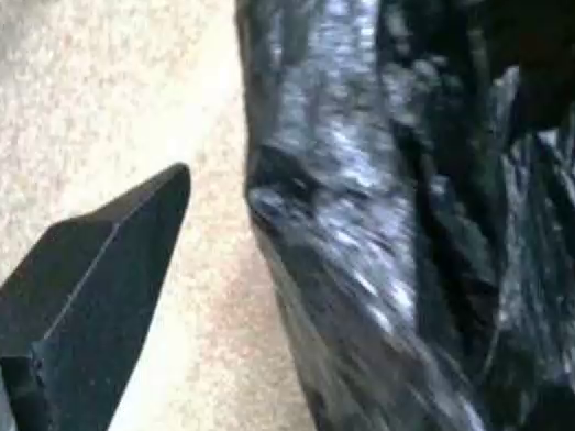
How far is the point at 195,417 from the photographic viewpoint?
34.0cm

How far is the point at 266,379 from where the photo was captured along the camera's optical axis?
33.9 centimetres

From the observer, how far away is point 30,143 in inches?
14.55

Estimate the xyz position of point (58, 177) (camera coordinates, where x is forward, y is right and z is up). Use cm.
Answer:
(36.6, -14.4, 1.9)

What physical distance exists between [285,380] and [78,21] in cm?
22.3

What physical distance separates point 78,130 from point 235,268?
12.3 centimetres

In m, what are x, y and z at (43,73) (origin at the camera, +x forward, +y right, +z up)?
(0.373, -0.158, 0.070)

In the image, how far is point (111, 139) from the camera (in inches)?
14.41

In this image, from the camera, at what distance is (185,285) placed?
1.152ft

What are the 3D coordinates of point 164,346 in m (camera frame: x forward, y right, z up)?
(0.347, -0.074, -0.060)

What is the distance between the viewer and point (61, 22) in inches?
14.77

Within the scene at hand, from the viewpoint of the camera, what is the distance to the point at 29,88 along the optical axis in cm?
37.3

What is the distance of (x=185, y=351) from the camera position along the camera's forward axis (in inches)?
13.63

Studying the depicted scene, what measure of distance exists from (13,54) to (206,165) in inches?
5.44

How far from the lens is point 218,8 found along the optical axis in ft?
1.205
